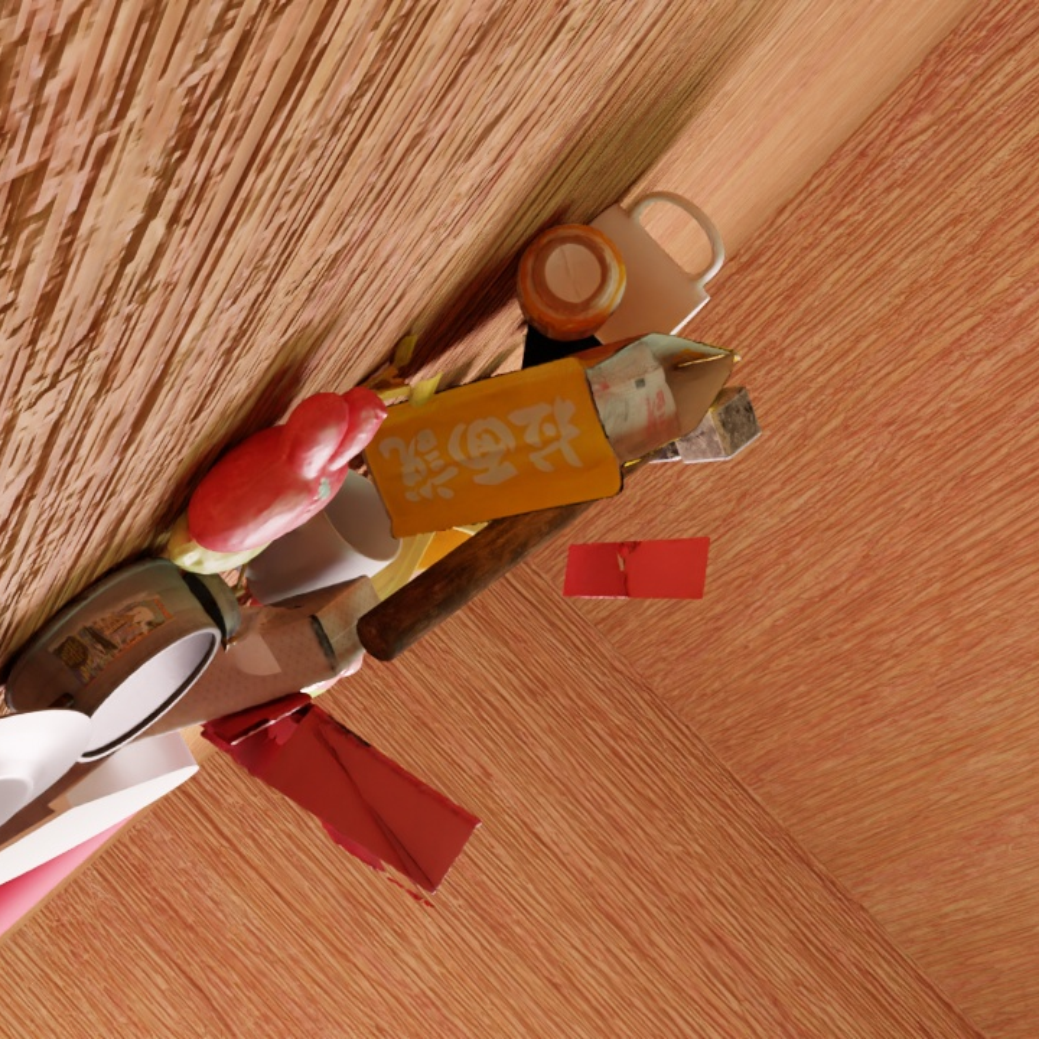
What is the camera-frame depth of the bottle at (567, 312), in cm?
80.1
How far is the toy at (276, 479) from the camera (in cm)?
60.2
